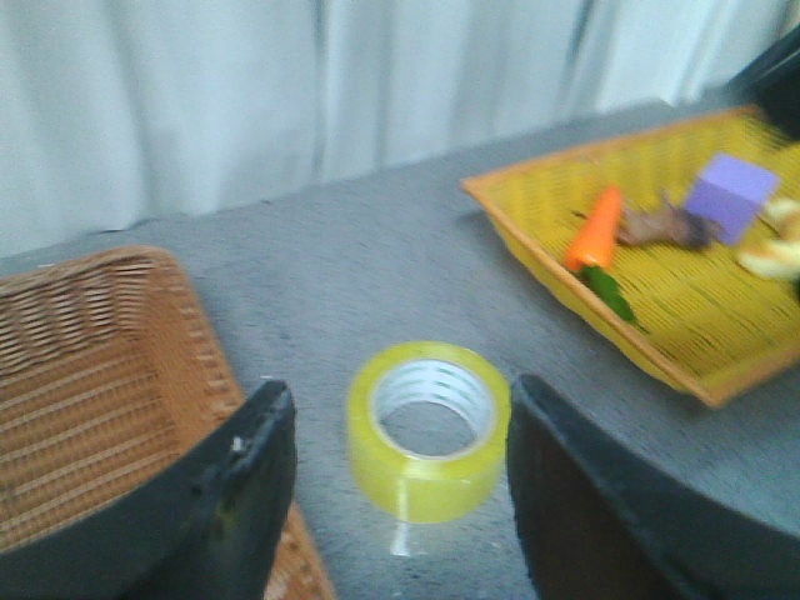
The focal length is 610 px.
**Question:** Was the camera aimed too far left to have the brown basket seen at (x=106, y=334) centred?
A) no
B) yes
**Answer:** A

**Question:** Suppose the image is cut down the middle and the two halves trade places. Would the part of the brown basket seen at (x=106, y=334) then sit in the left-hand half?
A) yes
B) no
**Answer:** B

